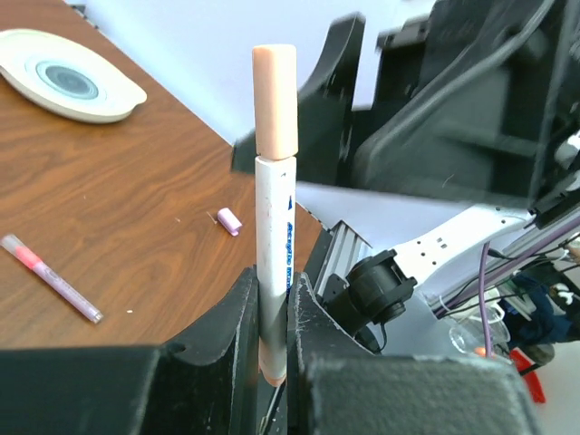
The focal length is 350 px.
How far is the surface at (x=100, y=343) from me, looking through this camera?
[1] 0.500 meters [2] 0.335 meters

[2] 0.335 meters

Camera-to-surface at (x=34, y=125) range?
[1] 0.453 meters [2] 0.323 meters

[1] 0.453 meters

is the surface at (x=114, y=235) closer than 1 meter to the camera
[1] Yes [2] No

[1] Yes

Ranking the surface at (x=273, y=404) and the surface at (x=473, y=343) by distance from the camera, which comes out farther?
[1] the surface at (x=273, y=404) [2] the surface at (x=473, y=343)

[2] the surface at (x=473, y=343)

How far apart, point to point, are the surface at (x=34, y=125) and the surface at (x=473, y=343)?
[1] 0.475 meters [2] 0.919 meters

[2] 0.919 meters

